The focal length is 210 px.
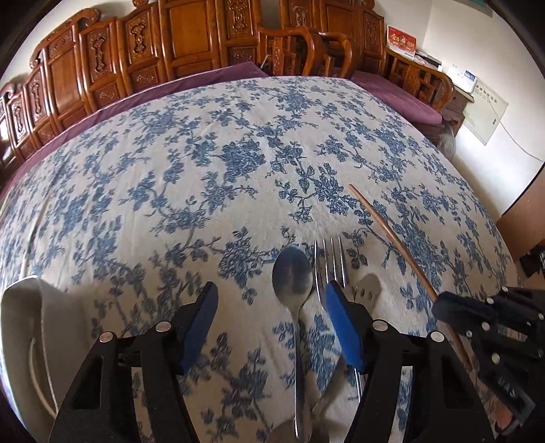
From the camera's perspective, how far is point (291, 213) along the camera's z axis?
0.595 feet

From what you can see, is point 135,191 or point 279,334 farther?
point 135,191

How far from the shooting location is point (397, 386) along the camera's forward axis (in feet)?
0.139

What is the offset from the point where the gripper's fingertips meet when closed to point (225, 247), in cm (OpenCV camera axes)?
(-3.6, -2.2, 3.0)

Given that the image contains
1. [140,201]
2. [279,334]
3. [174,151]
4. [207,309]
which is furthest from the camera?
[174,151]

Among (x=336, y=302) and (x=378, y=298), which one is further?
(x=378, y=298)

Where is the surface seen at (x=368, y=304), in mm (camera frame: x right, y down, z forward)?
(72, 54, 139)

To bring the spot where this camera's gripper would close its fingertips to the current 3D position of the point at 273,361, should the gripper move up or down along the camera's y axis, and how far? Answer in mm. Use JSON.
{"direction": "down", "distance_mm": 51}

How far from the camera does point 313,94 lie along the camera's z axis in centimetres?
33.0

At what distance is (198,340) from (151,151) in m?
0.248

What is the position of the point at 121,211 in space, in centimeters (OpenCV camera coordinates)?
(-15.6, -2.1, 17.7)

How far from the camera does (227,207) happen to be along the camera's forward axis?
7.18 inches

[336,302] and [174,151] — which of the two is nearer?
[336,302]

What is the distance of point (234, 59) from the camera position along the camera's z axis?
0.746 m

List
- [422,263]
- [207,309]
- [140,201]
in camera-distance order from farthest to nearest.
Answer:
[140,201]
[422,263]
[207,309]

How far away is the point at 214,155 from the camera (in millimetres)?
220

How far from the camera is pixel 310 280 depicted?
5.84 inches

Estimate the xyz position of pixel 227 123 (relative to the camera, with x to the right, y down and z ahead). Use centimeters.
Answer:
(-6.2, -15.1, 26.0)

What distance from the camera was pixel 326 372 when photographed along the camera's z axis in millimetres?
115

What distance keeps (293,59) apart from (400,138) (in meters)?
0.493

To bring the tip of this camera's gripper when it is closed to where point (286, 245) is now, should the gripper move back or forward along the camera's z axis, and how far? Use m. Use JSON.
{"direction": "forward", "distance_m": 0.034}

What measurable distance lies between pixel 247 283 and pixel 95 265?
0.150 metres

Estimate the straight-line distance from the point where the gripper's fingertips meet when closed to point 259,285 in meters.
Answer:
0.019

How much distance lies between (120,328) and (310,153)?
0.842ft

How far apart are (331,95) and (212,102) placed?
22.7cm

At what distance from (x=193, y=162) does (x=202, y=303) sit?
0.173 metres

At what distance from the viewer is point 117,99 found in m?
0.661
